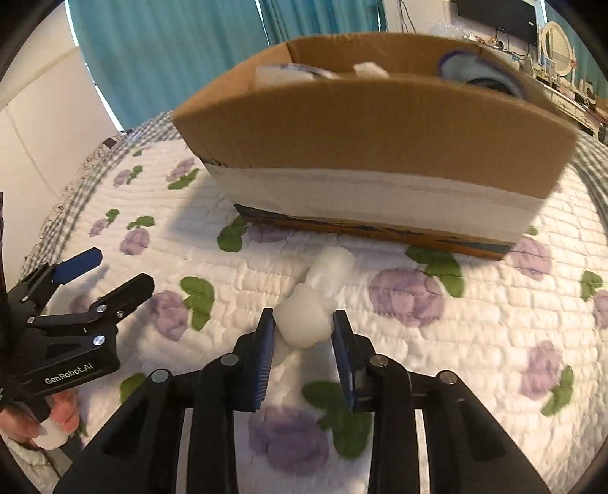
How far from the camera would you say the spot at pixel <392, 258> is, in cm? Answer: It's roughly 14.3 centimeters from the lens.
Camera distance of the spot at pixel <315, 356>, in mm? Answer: Around 121 millimeters.
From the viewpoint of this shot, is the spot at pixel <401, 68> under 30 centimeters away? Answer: yes
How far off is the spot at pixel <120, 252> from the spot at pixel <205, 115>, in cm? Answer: Roughly 21.4 centimeters in a straight line.
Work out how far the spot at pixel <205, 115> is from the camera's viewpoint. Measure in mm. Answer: I'd say 93 millimeters.
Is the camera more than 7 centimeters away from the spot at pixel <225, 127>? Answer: yes
